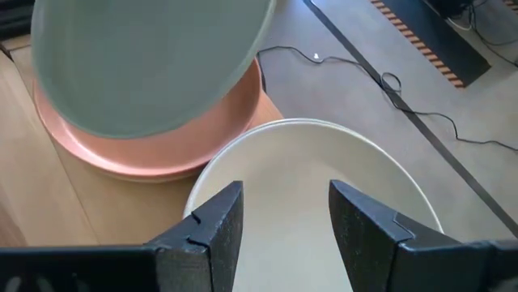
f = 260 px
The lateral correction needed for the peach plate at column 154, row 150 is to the left.
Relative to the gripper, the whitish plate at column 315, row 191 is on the right.
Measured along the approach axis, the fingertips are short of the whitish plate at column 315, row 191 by ten centimetres.
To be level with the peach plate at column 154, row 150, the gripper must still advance thirteen centimetres.
